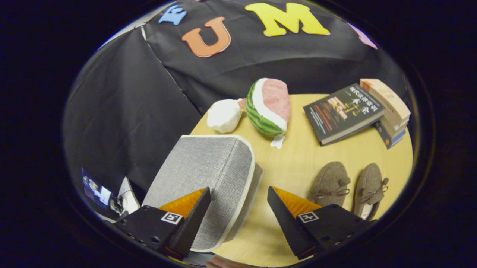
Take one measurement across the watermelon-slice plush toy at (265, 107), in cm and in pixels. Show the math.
True span ≈ 14.4 cm
Endpoints: (245, 107), (290, 107)
Apparent span = 290 - 245 = 45 px
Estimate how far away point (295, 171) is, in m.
0.283
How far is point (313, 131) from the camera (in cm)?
34.5
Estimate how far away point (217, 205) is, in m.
0.137
